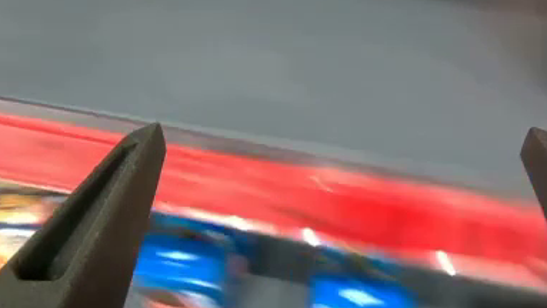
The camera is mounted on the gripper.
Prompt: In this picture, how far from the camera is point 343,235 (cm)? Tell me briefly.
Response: The scene depth at point 343,235 is 22.6 centimeters.

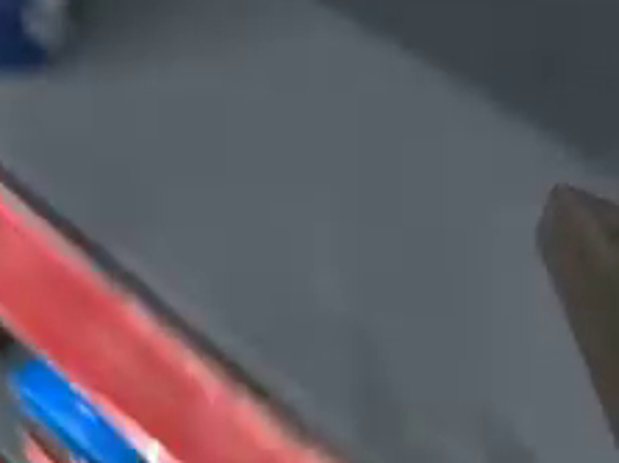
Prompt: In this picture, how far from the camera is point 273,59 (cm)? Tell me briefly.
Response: The scene depth at point 273,59 is 34.5 centimeters.

